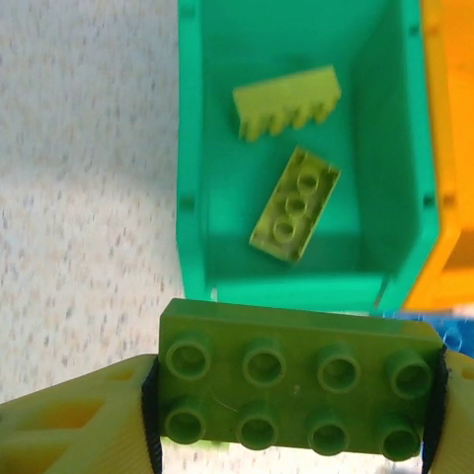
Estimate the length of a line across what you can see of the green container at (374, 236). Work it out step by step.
Physical span ~ 11.8 cm
Edges: (179, 155), (431, 155)
Span in the image = 431 - 179 = 252 px
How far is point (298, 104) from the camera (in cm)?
22.4
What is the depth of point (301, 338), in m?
0.082
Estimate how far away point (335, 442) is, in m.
0.086
